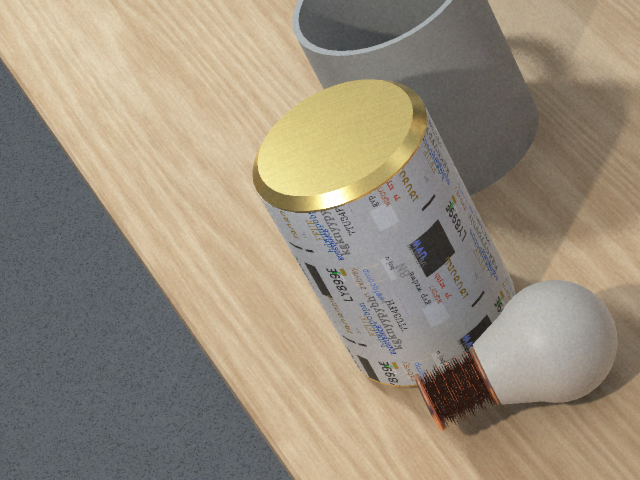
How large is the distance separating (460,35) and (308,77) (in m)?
0.169

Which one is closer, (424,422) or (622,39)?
(424,422)

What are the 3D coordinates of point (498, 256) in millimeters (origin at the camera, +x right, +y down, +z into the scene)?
(73, 7, 1029)

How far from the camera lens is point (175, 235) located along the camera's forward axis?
117.0 cm

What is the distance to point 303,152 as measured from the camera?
98.6 cm

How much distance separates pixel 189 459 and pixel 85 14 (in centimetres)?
74.5

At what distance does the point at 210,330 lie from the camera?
1110 mm

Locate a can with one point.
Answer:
(382, 228)

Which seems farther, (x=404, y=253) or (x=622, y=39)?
(x=622, y=39)

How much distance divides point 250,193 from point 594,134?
169 mm

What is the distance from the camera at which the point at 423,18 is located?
1137 mm

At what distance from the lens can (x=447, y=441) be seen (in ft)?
3.279

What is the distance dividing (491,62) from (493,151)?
40 mm

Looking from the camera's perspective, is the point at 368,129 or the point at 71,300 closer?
the point at 368,129

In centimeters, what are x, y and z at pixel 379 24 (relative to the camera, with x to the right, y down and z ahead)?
(2.7, -9.7, 113.6)

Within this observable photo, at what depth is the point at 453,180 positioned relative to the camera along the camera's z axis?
39.03 inches

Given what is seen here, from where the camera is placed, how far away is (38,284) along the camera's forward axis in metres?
2.281

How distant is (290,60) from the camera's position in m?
1.236
